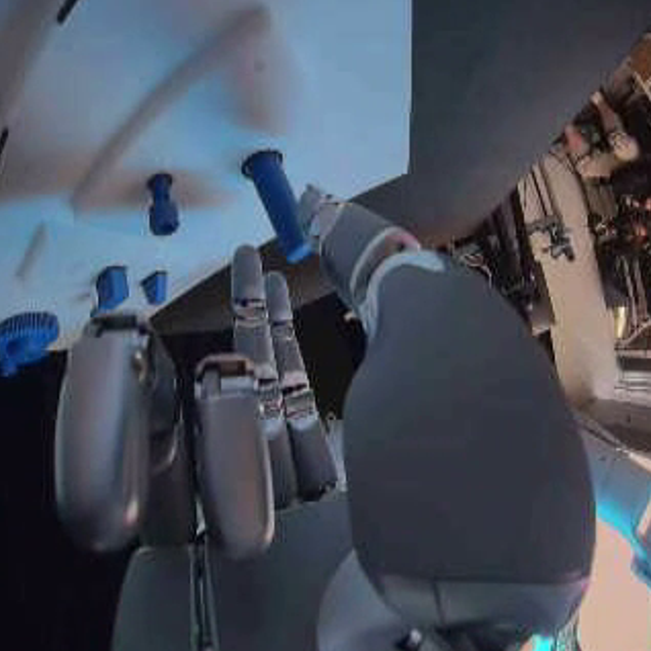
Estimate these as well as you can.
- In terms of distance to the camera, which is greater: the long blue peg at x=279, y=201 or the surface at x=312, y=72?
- The long blue peg at x=279, y=201, it's more distant.
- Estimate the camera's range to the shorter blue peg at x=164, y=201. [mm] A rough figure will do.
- The camera is 103 millimeters from the shorter blue peg at x=164, y=201.
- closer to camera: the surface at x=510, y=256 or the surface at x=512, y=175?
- I'd say the surface at x=512, y=175.
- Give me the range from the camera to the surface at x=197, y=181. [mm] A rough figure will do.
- The camera is 119 millimeters from the surface at x=197, y=181.
